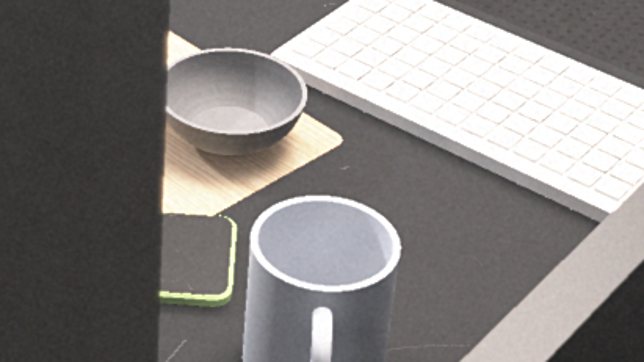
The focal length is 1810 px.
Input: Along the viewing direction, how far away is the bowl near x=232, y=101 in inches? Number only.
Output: 46.1
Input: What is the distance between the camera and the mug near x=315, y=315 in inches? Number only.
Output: 35.8
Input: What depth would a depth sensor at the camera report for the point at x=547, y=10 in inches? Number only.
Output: 110.3
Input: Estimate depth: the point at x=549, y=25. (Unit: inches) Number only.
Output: 108.8
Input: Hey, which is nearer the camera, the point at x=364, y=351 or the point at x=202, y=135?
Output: point at x=364, y=351
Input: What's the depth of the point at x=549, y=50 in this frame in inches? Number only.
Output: 48.5
